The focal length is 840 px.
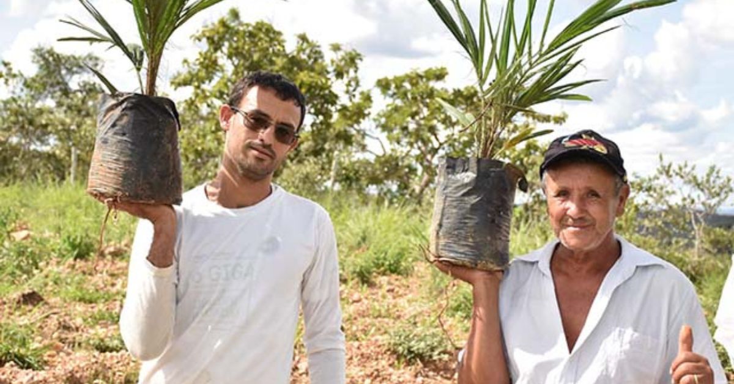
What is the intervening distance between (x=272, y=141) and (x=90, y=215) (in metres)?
6.65

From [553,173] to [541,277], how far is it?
0.28 meters

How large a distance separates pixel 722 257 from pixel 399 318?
20.8 ft

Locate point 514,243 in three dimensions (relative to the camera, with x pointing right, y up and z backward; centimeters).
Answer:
(134, -46, -762)

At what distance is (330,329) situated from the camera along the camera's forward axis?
2.46 m

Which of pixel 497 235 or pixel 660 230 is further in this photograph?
pixel 660 230

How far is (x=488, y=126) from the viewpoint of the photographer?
7.86 feet

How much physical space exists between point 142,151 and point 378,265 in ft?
16.6

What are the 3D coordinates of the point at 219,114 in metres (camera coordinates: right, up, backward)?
(-0.42, 0.22, -2.42)

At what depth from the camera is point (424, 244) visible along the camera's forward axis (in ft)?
22.7

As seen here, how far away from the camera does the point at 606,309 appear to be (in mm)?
2137

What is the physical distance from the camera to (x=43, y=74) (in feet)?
58.4

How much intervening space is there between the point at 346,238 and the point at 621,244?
5.70 meters

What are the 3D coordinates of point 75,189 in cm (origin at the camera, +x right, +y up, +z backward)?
(-343, 3, -988)

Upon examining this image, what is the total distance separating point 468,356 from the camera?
221 centimetres

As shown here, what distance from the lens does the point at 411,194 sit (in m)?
12.7

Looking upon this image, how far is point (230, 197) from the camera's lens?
7.74ft

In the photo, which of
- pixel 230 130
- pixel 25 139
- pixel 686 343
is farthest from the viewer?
pixel 25 139

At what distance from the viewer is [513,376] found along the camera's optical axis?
2.18 metres

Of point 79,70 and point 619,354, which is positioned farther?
point 79,70

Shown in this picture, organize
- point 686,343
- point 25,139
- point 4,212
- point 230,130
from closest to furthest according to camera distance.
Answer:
point 686,343, point 230,130, point 4,212, point 25,139

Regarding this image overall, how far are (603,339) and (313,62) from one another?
1077 cm

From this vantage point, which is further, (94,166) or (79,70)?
(79,70)
